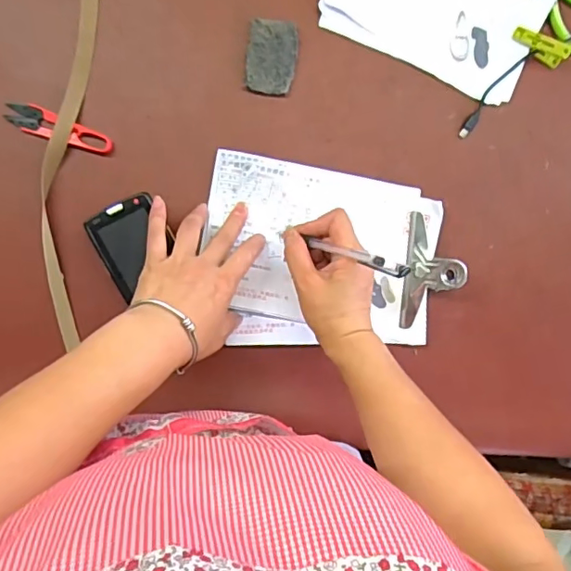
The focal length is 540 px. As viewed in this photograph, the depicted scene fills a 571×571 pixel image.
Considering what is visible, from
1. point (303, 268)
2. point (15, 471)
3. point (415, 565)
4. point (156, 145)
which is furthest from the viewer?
point (156, 145)

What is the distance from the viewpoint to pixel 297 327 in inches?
21.70

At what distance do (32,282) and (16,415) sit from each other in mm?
232

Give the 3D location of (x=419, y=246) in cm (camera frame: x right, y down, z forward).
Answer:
(13.6, -4.0, 54.8)

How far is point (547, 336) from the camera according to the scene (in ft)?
1.897

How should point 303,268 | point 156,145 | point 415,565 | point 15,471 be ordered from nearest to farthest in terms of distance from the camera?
point 415,565 < point 15,471 < point 303,268 < point 156,145

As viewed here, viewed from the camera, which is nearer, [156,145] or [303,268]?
[303,268]

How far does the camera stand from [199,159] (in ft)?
1.773

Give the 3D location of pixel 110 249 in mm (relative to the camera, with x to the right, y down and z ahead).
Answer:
(-162, -33, 499)

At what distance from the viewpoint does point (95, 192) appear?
0.528 m

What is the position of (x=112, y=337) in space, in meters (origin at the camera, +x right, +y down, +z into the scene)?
(-0.121, 0.037, 0.378)

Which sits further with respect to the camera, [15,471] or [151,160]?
[151,160]

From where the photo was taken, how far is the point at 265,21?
20.24 inches

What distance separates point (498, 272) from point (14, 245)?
48.2 centimetres

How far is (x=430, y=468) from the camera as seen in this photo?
0.406 metres

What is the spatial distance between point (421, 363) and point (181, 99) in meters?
0.363

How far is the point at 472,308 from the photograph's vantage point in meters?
0.566

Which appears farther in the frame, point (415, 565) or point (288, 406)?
point (288, 406)

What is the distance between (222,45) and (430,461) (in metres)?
0.412

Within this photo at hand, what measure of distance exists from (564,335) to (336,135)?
1.061ft

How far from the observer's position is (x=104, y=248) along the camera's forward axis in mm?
500

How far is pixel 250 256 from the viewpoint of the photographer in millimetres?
494
